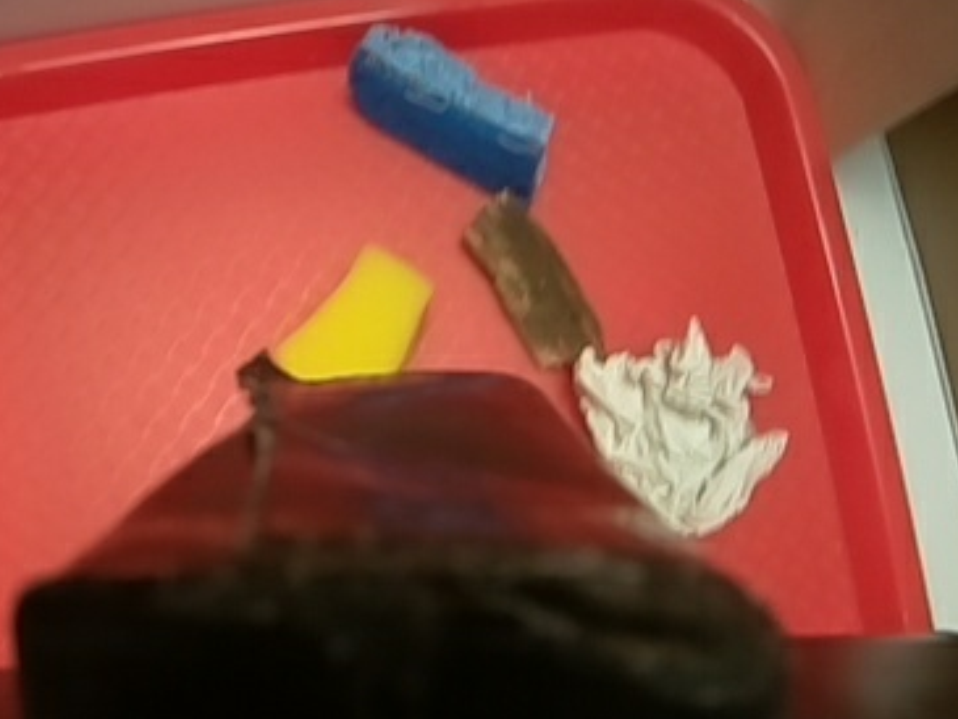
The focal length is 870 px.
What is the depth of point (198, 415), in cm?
29.1
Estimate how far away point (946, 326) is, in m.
0.327
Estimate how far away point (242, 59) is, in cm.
29.6
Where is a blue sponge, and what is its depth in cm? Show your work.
Location: (416, 87)
Endpoints: (355, 52), (542, 164)
Apparent size = √((542 - 355)² + (164 - 52)²) = 218 px
Actual size ≈ 7.1 cm
Depth = focal length × actual size / apparent size = 870 × 7.1 / 218 = 28.3 cm
